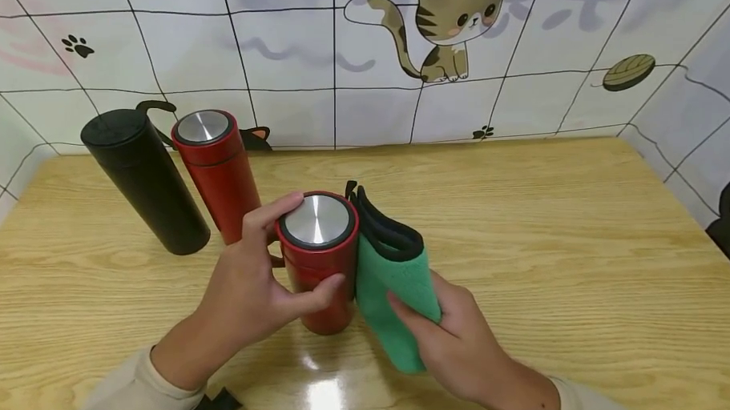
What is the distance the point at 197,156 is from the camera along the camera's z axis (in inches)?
13.83

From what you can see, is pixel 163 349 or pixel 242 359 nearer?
pixel 163 349

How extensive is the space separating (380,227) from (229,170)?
0.593 ft

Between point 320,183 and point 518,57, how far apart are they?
1.093ft

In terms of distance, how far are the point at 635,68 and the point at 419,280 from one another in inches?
20.52

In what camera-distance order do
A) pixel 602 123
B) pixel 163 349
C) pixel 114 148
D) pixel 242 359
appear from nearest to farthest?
pixel 163 349 < pixel 114 148 < pixel 242 359 < pixel 602 123

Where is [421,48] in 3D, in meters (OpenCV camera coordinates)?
(0.070, -0.215, 0.470)

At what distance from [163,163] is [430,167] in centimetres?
40.3

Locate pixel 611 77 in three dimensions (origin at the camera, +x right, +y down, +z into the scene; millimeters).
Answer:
(346, -202, 573)

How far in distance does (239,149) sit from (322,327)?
0.241 metres

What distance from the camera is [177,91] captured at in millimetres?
487

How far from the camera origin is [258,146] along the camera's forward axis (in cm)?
59.5

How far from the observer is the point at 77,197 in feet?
1.797

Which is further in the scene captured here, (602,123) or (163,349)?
(602,123)

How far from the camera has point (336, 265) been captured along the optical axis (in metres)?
0.314

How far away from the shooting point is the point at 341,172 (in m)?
0.612

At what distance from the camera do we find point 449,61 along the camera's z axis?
0.500 m

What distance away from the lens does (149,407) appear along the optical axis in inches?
10.84

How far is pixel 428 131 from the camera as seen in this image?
23.52 inches

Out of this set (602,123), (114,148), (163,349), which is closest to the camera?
(163,349)

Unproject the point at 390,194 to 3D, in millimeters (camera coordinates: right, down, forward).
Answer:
(37, -18, 586)

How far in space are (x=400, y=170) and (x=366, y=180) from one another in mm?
59
